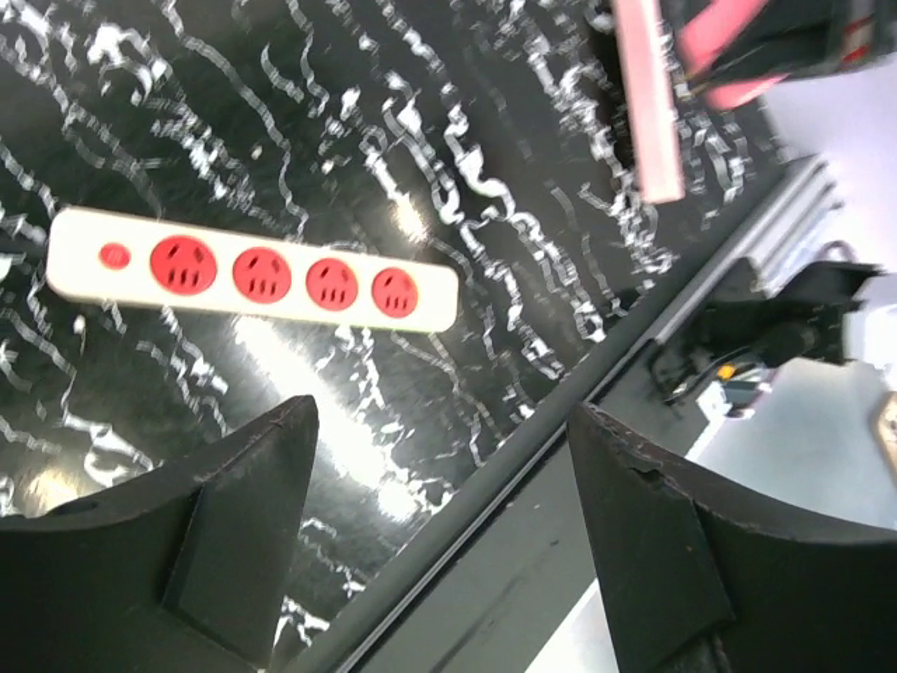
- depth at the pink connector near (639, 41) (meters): 0.497
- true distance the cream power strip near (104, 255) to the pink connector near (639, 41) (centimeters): 47.4
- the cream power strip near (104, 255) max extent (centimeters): 24.8
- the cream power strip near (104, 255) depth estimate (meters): 0.300
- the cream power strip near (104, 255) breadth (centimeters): 4.8
